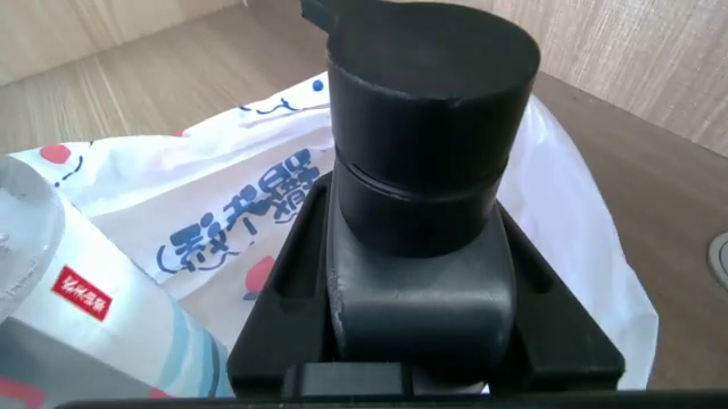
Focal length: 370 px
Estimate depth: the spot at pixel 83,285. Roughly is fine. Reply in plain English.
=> From the viewpoint of this photo, the spot at pixel 83,285 is 8 centimeters away.
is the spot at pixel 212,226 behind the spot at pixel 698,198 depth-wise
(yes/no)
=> no
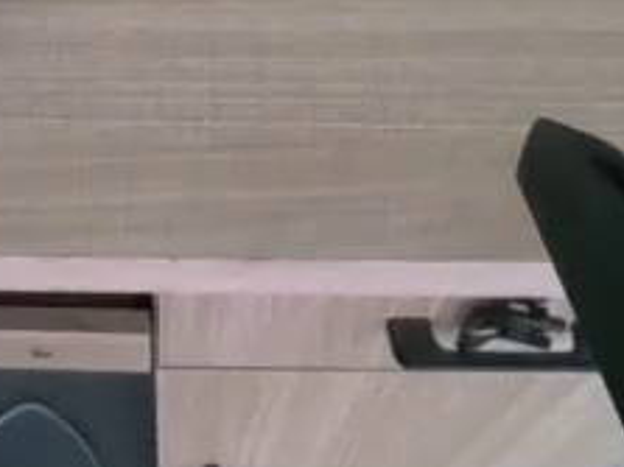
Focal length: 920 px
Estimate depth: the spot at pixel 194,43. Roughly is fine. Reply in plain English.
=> From the viewpoint of this photo, the spot at pixel 194,43 is 43 centimeters away.
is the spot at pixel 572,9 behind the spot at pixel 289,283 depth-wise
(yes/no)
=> yes
